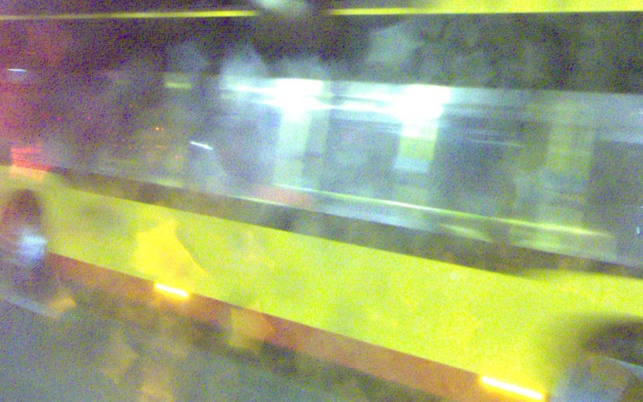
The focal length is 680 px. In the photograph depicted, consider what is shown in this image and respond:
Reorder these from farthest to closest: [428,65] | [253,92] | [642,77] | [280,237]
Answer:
[253,92]
[280,237]
[428,65]
[642,77]

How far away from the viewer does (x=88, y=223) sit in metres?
6.47

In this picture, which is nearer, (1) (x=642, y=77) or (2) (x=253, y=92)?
(1) (x=642, y=77)

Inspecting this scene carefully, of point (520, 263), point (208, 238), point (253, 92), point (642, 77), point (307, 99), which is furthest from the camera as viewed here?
point (307, 99)

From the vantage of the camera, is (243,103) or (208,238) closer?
(208,238)

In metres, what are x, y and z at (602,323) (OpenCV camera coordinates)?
(1.64, 0.68, 3.92)

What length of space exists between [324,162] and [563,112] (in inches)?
84.0

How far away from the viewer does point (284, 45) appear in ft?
16.9

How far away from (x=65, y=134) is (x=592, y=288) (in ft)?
17.6

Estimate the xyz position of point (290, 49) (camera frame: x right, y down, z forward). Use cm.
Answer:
(-24, -115, 534)

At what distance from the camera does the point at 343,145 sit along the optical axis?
4900 mm

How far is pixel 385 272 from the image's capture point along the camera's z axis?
473cm

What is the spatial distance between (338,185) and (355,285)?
2.35 ft

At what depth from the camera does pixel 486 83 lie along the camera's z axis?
4.39 meters

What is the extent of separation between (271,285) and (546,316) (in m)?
2.09

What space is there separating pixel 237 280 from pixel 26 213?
298cm

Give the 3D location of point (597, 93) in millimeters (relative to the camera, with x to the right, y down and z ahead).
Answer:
(1669, -624, 4037)

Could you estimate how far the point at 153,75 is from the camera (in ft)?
20.0

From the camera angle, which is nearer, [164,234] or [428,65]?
[428,65]

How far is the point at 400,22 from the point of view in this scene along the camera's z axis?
4.76 metres

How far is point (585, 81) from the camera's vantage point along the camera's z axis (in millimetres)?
4024

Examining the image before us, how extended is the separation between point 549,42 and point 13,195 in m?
5.57

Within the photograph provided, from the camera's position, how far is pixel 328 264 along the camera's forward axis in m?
4.96
